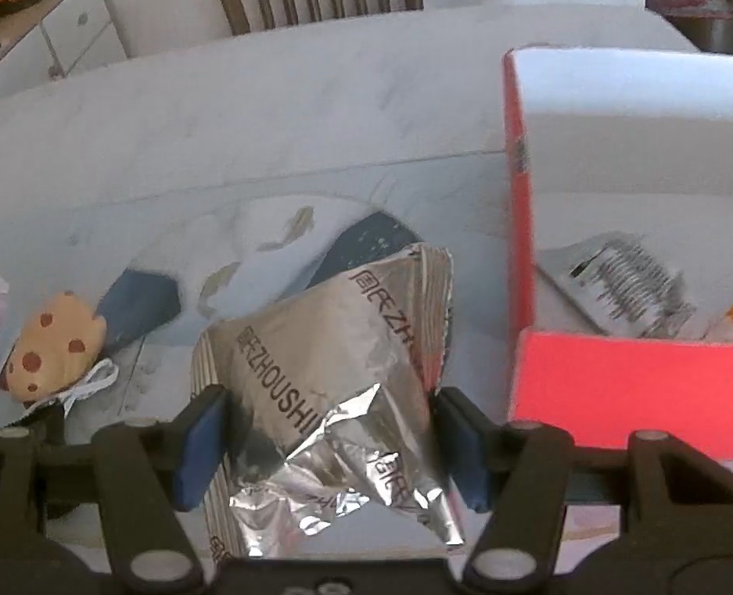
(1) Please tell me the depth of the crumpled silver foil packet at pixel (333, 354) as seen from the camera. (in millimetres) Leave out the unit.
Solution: 128
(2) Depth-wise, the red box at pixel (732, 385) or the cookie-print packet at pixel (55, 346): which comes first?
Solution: red box
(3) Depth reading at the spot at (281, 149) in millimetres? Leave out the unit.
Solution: 480
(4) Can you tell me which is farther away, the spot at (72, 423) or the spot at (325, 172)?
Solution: spot at (325, 172)
